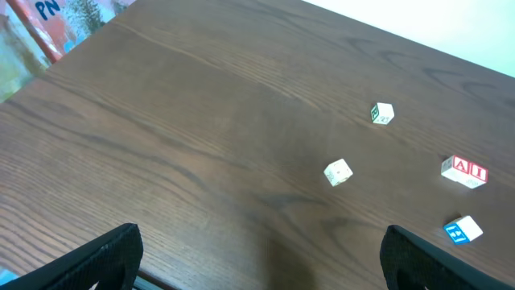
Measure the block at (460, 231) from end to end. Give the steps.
Actual span: about 4.1 cm
Edge pixels: (451, 237), (475, 223)
Span in the image = sqrt((475 - 451)^2 + (237 - 223)^2) = 28 px
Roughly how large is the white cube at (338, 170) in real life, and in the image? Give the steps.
Actual span: about 4.0 cm
Edge pixels: (327, 179), (347, 165)
Span in the image = sqrt((347 - 327)^2 + (179 - 165)^2) = 24 px
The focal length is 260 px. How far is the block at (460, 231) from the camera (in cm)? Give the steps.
Depth = focal length * actual span / span in the image = 260 * 4.1 / 28 = 38.1 cm
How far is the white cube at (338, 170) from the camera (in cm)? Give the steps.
Depth = focal length * actual span / span in the image = 260 * 4.0 / 24 = 43.3 cm
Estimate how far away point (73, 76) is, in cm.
49.3
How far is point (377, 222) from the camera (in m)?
0.419
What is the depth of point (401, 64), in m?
0.623
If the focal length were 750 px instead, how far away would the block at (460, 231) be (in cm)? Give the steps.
Depth = focal length * actual span / span in the image = 750 * 4.1 / 28 = 109.8 cm
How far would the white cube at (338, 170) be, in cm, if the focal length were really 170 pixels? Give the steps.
Depth = focal length * actual span / span in the image = 170 * 4.0 / 24 = 28.3 cm
